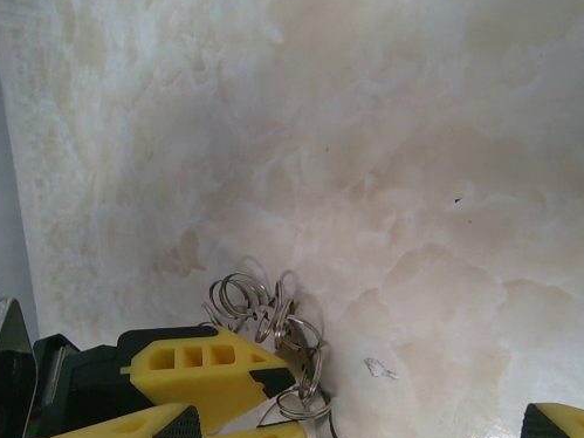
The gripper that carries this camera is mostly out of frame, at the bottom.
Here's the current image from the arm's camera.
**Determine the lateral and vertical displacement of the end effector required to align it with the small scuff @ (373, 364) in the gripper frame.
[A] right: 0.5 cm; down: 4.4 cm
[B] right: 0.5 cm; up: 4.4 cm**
A

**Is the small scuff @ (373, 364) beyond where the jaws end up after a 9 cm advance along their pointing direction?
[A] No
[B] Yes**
A

